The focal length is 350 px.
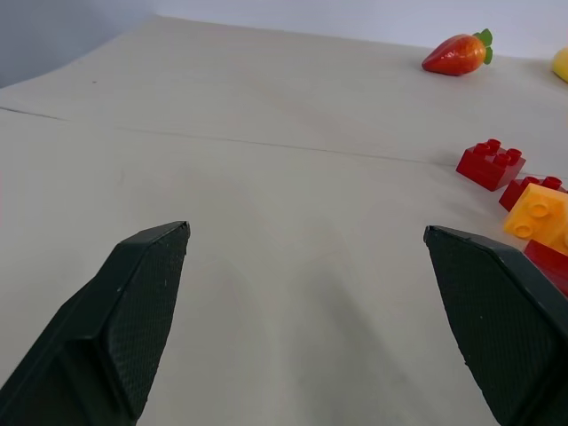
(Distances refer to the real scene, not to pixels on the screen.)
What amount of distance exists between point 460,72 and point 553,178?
30.0cm

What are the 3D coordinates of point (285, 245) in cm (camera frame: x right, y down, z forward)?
(0.1, 1.6, 18.0)

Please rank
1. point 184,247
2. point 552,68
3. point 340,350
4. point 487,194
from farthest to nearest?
1. point 552,68
2. point 487,194
3. point 340,350
4. point 184,247

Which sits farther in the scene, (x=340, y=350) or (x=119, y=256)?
(x=340, y=350)

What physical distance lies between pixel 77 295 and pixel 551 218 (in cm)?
23.2

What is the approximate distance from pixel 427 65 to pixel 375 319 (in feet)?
1.46

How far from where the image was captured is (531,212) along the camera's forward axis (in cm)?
20.2

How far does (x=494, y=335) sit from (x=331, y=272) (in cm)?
10.1

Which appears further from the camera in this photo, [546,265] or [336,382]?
[546,265]

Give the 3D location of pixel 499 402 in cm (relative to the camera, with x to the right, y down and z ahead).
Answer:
(4.2, 3.7, 6.7)

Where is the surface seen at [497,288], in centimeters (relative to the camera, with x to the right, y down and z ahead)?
(4.3, 1.5, 7.0)

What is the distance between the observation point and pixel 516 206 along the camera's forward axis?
0.696 feet

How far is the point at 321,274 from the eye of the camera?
0.548 feet

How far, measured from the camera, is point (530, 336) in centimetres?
6.1

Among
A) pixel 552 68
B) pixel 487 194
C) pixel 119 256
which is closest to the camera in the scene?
pixel 119 256

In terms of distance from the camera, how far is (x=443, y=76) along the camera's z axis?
0.47 metres

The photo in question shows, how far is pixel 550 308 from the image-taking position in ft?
0.20

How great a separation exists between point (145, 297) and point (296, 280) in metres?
0.10

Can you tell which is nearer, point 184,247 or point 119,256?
point 119,256

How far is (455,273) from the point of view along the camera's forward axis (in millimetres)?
85

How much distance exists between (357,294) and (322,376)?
0.04m

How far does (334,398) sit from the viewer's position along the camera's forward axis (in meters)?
0.12

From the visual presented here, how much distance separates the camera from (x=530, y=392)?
61mm
